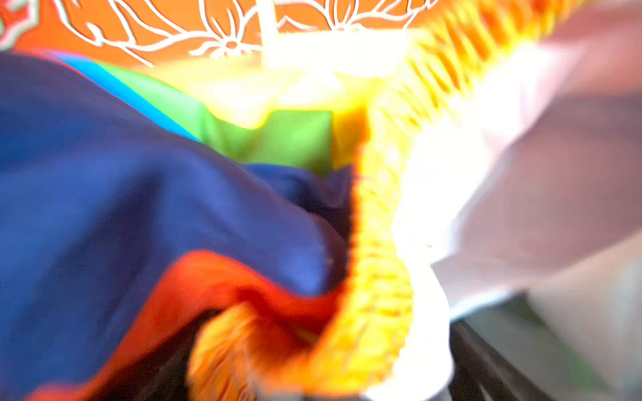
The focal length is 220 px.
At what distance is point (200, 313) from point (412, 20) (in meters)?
0.651

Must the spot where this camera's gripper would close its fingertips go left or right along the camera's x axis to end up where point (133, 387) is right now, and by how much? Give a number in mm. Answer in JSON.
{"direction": "left", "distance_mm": 51}

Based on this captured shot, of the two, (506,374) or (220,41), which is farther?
(220,41)

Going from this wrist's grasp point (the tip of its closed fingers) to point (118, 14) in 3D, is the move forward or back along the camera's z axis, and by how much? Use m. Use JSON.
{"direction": "forward", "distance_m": 0.270}

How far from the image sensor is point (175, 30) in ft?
1.316

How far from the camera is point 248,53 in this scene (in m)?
0.451

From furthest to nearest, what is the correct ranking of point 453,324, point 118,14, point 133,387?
point 118,14, point 453,324, point 133,387

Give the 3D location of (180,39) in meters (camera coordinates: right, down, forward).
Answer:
(-0.266, -0.267, 0.413)

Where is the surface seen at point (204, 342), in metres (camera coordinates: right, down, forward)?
(-0.037, 0.042, 0.068)

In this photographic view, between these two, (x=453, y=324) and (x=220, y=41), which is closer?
(x=453, y=324)

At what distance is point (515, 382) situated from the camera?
6.0 centimetres

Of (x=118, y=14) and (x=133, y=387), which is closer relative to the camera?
(x=133, y=387)

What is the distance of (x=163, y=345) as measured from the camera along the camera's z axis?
7.5cm

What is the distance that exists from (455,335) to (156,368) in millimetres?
95

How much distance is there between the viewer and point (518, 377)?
0.062 meters

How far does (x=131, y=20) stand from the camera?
0.375m

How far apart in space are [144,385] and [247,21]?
1.696ft

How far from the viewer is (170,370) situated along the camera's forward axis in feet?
0.220

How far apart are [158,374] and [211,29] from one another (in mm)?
512

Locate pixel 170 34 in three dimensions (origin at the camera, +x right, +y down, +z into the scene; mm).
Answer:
(-279, -268, 403)

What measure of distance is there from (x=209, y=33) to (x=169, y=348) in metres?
0.506

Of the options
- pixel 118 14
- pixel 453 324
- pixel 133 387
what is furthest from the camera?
pixel 118 14

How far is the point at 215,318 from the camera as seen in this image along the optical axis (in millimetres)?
73

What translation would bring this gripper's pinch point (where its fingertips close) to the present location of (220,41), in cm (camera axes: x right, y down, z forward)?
(-20.2, -32.6, 33.9)

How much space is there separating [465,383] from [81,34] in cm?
61.7

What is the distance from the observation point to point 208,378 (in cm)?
6.5

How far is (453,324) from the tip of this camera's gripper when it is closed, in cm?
4.9
